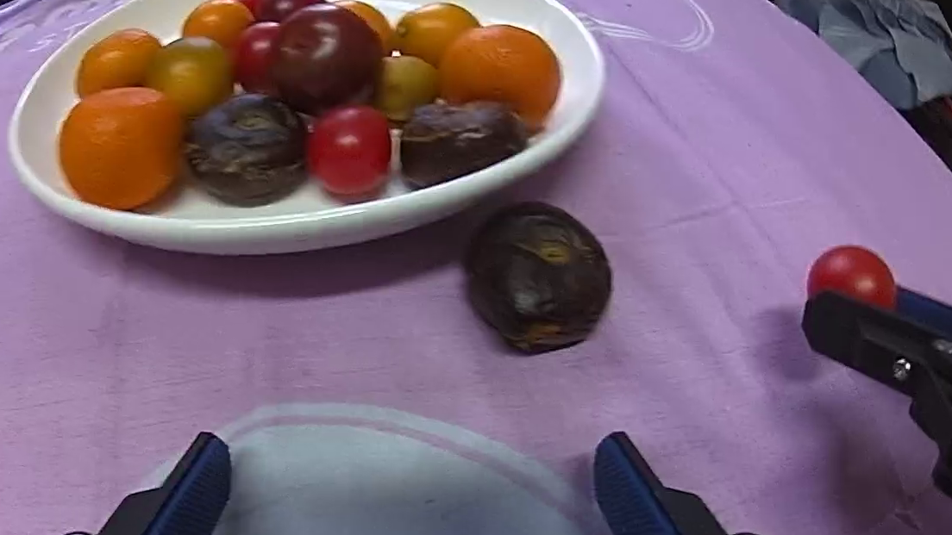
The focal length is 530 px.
<question>If this image were rotated 180 degrees, on which side of the dark fruit at x=535, y=265 would the red tomato at x=348, y=145 be, left or right?</question>
<answer>right</answer>
<question>Suppose the wrist-camera picture is spun 180 degrees. Of the red tomato at x=348, y=145 or the dark fruit at x=535, y=265, which ends up closer to the image's top?</question>
<answer>the dark fruit</answer>
<question>If this photo were flipped left-to-right, would the dark fruit at x=535, y=265 be to the left or right of the red tomato at x=348, y=145?</question>
<answer>left</answer>
